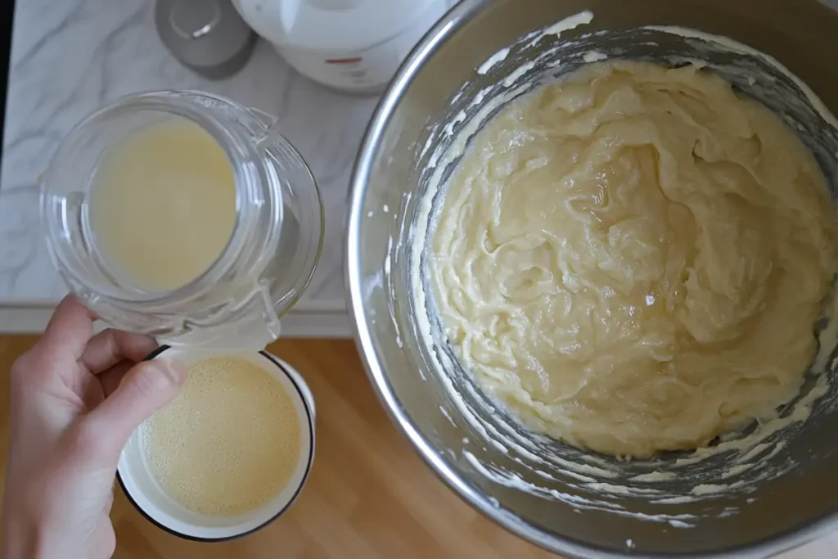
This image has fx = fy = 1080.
Which one is less deep in the scene, the glass jar at (247,252) or the small white bowl at (205,524)?
the glass jar
How much more remote from the camera is the point at (642,221) than the glass jar rim at (233,153) in mm?
102 millimeters
What is the true 3D distance from the glass jar at (247,252) to the small white bowl at (205,524) in mm?
169 millimeters
Compute the depth of the point at (579,96) in camera coordinates. Measure in mm.
508 millimeters
how far away is the point at (628,406) from the camera in this shot
Measure in mm.
511 millimeters
How much is the distance from the glass jar rim at (233,153) to the point at (579,96) in mm?
177 millimeters
Depth to the point at (613,99), please. Measure in mm.
508 millimeters
